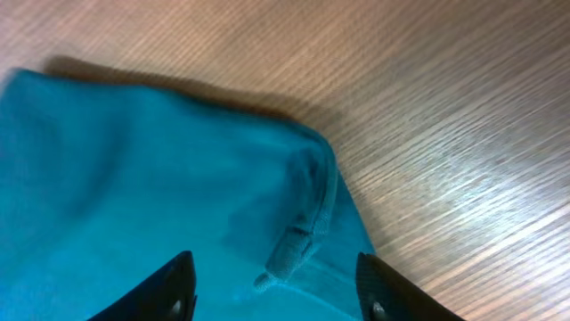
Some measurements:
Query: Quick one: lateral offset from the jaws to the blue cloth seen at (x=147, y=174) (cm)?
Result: 7.2 left
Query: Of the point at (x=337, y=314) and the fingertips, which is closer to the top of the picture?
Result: the fingertips
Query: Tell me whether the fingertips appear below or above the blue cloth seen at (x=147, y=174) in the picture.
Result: below
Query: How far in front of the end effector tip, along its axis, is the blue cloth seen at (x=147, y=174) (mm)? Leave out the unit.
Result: 64
